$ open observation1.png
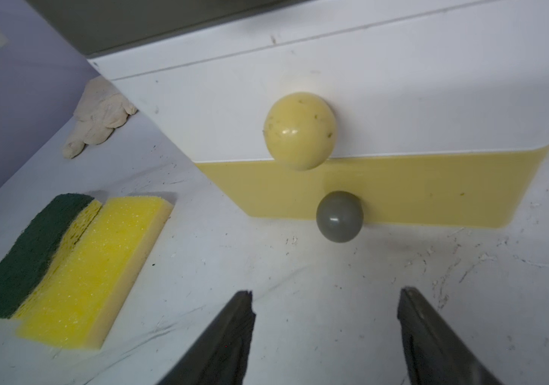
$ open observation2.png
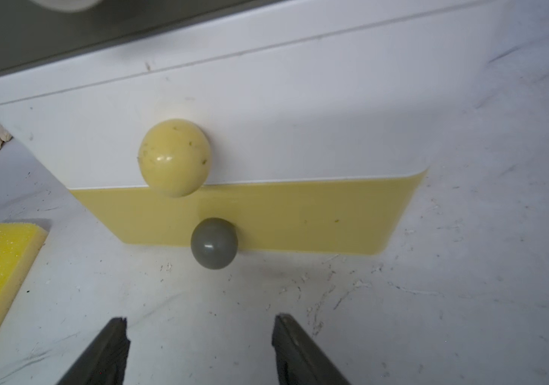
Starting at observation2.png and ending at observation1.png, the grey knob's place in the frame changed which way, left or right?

Right

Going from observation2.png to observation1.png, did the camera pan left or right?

Left

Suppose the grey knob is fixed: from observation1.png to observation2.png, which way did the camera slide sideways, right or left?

Right

